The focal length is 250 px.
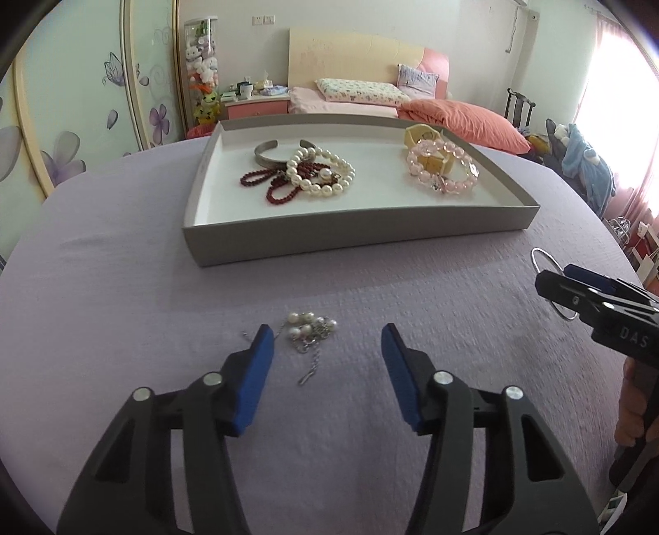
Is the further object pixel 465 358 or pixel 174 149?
pixel 174 149

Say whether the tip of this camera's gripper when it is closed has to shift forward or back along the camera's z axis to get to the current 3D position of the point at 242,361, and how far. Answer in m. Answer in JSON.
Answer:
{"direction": "back", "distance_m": 0.046}

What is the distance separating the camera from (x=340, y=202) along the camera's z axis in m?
0.206

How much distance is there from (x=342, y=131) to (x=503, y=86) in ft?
10.691

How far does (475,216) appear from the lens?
0.178 m

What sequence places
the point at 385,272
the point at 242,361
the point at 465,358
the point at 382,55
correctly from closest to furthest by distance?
the point at 242,361
the point at 465,358
the point at 385,272
the point at 382,55

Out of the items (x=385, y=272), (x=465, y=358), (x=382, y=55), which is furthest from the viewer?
(x=382, y=55)

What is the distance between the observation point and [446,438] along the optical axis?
49mm

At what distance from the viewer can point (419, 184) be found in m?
0.243

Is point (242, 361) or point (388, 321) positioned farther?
point (388, 321)

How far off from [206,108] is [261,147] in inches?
71.86

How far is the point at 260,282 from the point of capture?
0.496ft

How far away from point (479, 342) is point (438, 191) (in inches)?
6.51

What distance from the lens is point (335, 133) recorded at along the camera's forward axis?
0.973ft

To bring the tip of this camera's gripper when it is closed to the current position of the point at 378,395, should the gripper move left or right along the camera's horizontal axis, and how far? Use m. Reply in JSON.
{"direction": "right", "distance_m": 0.025}

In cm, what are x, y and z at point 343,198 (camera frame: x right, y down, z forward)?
(1.3, -6.0, 21.1)

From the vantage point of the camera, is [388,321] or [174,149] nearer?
[388,321]

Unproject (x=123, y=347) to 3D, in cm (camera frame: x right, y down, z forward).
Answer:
(-12.4, 4.7, 11.0)

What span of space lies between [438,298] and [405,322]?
0.032m

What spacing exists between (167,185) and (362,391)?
257 millimetres

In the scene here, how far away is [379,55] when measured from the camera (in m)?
1.514

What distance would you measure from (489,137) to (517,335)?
135.2 centimetres

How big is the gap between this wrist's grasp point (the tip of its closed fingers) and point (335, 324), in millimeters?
8

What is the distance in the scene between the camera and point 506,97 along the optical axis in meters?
1.962

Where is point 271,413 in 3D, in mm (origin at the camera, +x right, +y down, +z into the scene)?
(-27, 68, 103)

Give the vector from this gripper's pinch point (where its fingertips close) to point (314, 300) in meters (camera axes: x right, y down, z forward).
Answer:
(-0.008, -0.017, 0.016)

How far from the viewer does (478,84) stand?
72.54 inches
